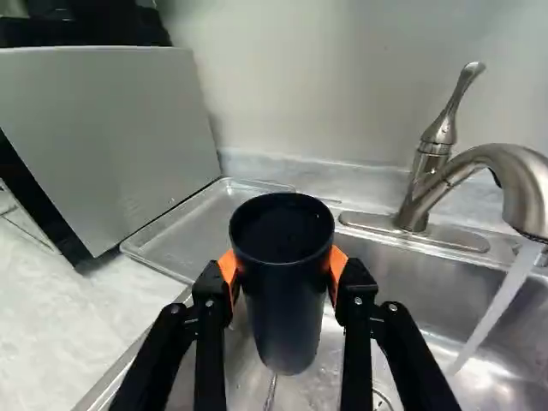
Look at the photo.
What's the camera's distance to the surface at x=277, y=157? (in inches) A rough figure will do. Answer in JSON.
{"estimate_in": 21}
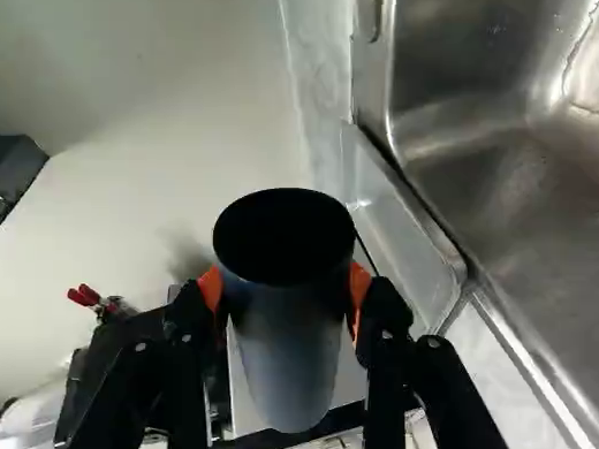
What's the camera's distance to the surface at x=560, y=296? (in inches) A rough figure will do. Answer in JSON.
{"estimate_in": 10}
